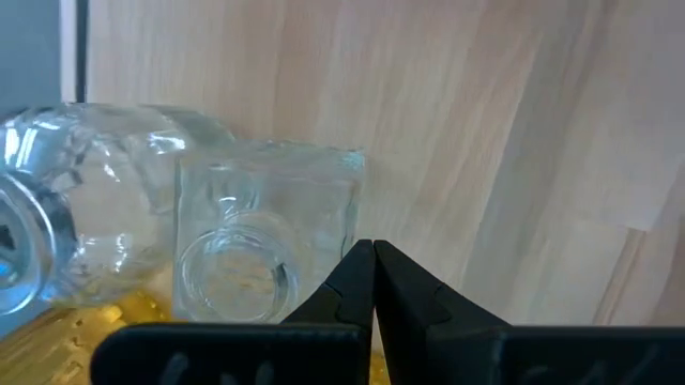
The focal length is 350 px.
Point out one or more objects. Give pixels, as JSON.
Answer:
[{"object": "clear square vase", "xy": [268, 241]}]

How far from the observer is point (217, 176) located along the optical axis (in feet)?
0.519

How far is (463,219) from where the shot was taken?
165mm

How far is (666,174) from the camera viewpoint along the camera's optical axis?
19.3 centimetres

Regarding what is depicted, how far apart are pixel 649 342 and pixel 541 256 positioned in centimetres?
19.7

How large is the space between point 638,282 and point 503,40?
175 millimetres

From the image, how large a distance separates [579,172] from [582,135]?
0.070ft

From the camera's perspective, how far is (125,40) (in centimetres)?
15.6

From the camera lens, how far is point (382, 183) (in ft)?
0.536

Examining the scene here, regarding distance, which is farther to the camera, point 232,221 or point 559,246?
point 559,246

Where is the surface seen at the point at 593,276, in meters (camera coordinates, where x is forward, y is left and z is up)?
(0.210, -0.153, -0.049)

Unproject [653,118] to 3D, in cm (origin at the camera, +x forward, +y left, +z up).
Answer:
(18.7, -16.9, 4.2)

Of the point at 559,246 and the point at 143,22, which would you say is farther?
the point at 559,246

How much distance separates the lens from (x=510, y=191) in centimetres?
20.2

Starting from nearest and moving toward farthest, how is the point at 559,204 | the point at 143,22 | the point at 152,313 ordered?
the point at 143,22
the point at 152,313
the point at 559,204

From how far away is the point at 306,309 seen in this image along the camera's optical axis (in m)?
0.063

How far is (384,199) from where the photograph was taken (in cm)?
16.5

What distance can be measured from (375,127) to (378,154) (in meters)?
0.012
